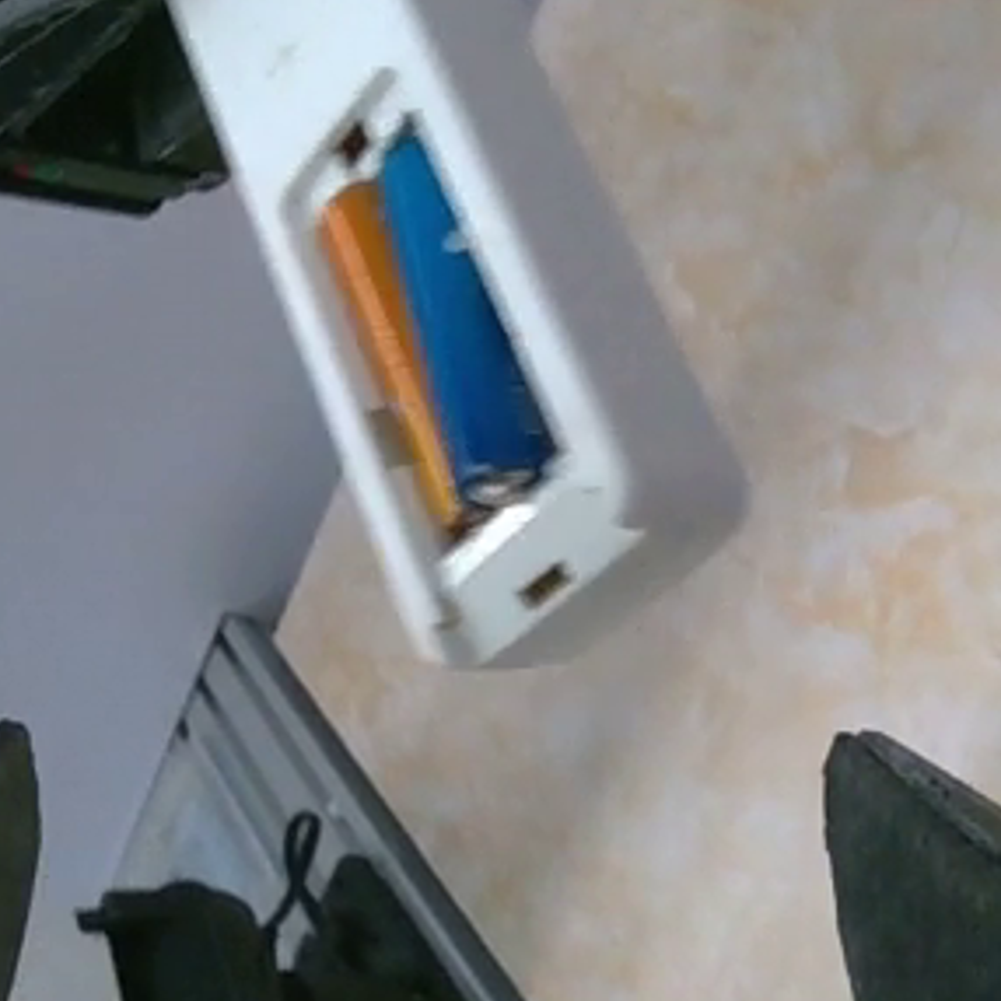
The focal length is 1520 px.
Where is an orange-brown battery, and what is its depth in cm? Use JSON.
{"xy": [362, 253], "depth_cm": 16.7}
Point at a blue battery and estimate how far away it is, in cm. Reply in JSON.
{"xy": [495, 435], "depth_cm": 15.0}
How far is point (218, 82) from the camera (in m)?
0.187
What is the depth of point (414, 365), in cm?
16.2
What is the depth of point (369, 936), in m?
0.655
